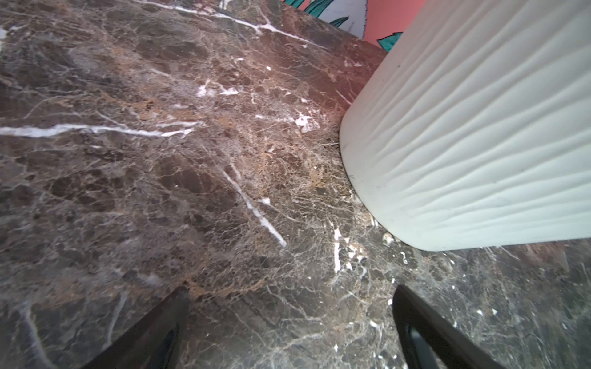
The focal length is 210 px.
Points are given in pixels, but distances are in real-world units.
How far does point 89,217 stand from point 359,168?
0.230 metres

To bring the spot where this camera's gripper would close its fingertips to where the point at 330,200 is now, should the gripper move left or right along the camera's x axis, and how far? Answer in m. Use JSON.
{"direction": "right", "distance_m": 0.045}

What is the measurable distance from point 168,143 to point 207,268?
0.347 feet

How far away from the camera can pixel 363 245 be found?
217 millimetres

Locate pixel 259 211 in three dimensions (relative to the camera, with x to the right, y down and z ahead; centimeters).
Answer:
(-2.7, 2.8, 18.8)

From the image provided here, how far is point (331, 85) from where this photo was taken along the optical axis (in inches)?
12.22

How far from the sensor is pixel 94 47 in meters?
0.192

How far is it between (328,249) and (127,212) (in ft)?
0.547

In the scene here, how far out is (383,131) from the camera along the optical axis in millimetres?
191

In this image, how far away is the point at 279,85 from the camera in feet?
0.873

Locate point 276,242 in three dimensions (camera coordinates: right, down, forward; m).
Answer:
(-0.011, 0.053, 0.183)

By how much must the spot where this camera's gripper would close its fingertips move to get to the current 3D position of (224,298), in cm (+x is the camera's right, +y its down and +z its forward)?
(-4.7, 3.1, 5.7)

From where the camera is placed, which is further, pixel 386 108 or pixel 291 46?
pixel 291 46

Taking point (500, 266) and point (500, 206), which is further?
point (500, 266)

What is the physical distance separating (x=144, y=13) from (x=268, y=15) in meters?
0.171

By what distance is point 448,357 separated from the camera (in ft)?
0.210

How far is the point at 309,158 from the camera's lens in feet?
0.775

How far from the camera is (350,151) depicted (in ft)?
0.776

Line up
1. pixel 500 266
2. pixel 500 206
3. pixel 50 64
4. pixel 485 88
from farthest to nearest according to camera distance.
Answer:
pixel 500 266 → pixel 50 64 → pixel 500 206 → pixel 485 88

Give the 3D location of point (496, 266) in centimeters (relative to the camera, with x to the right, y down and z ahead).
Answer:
(28.5, 11.4, 28.6)

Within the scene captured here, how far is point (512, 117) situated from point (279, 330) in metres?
0.197

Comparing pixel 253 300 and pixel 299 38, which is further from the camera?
pixel 299 38

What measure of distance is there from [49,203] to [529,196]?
1.012 ft

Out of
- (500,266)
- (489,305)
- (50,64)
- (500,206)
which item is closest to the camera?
(500,206)

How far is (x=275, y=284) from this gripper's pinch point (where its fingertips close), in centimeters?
8.1

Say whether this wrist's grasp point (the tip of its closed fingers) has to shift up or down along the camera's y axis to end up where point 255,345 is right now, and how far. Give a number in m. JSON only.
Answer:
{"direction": "down", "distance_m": 0.060}

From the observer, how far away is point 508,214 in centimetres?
14.6
